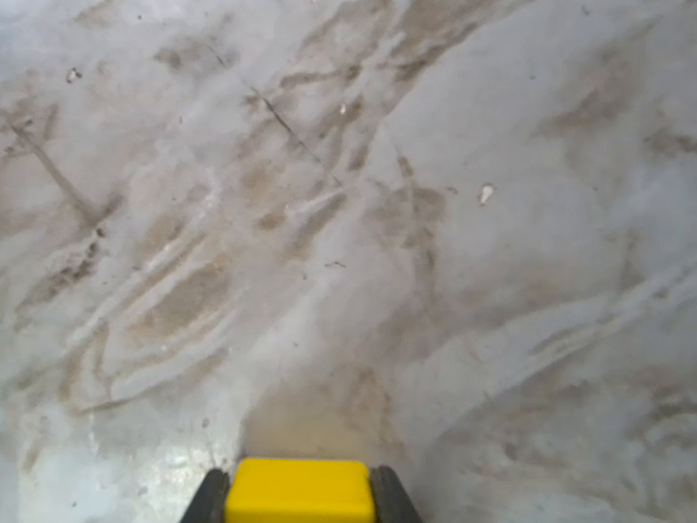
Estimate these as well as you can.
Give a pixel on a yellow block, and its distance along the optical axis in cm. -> (298, 504), 8.2 cm
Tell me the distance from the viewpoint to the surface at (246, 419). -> About 10.3 cm
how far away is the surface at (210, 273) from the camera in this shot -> About 10.3 cm
